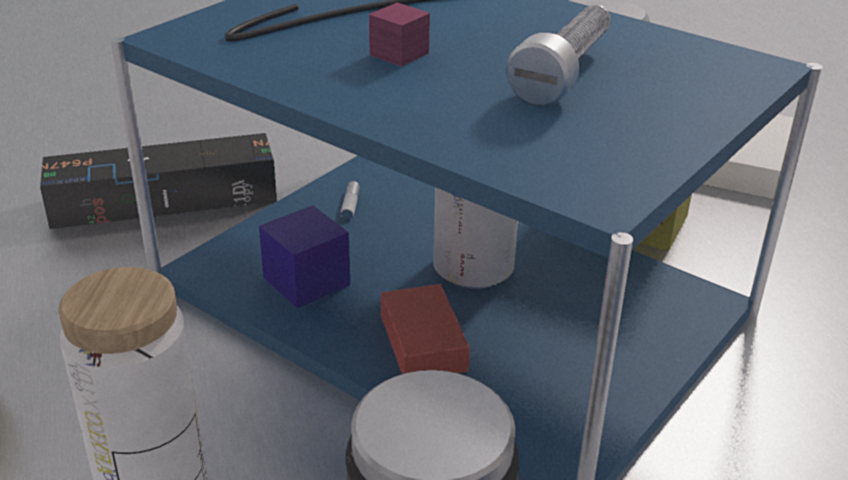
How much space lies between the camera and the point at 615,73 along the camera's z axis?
0.606 metres

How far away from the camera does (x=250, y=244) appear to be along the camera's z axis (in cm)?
77.0

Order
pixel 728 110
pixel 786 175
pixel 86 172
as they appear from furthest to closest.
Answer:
pixel 86 172, pixel 786 175, pixel 728 110

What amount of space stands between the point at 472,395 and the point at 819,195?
1.776 feet

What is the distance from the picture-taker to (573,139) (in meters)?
0.534

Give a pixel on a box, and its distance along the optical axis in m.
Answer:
(169, 178), 0.809 m

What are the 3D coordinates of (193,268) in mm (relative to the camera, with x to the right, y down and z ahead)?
(-172, 21, 742)

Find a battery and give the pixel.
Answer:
(350, 200)

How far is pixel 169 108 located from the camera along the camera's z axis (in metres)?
0.991

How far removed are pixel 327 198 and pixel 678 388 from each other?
33.4 centimetres

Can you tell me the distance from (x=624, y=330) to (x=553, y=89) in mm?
210

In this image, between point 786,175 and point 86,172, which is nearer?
point 786,175

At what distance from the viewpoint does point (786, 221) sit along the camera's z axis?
83.5 centimetres

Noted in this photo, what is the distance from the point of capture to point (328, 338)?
677 mm

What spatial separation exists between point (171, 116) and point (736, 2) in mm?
731

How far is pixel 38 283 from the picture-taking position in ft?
2.446

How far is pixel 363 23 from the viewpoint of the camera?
667 mm

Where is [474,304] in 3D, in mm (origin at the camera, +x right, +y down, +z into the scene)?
(36, 46, 711)

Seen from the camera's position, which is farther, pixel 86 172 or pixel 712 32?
pixel 712 32
